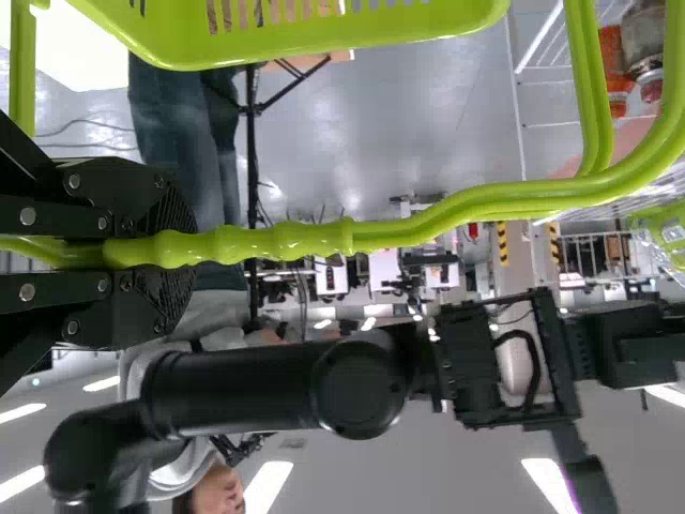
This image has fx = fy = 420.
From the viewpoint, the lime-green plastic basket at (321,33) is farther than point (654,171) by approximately seven inches.
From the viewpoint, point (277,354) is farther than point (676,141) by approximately eight inches.
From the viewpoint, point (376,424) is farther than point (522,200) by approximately six inches.
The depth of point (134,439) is sixteen inches.
